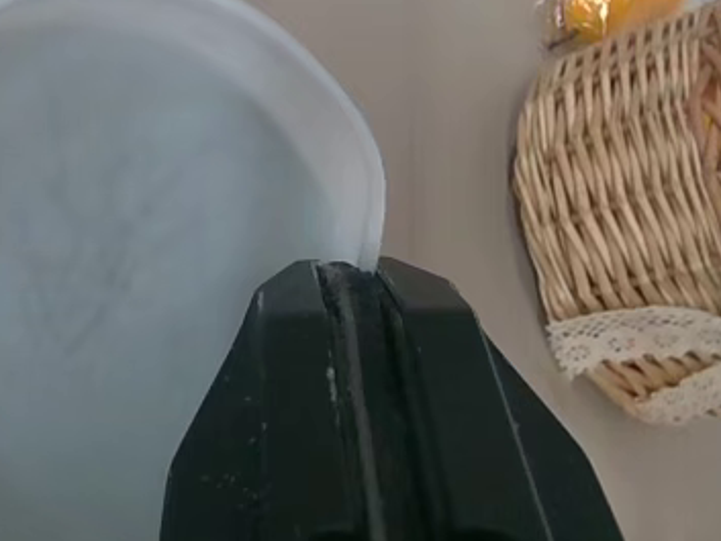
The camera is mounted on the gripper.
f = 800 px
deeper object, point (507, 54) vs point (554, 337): point (507, 54)
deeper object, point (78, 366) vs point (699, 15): point (699, 15)
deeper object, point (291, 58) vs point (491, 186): point (491, 186)
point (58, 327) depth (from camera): 97 mm
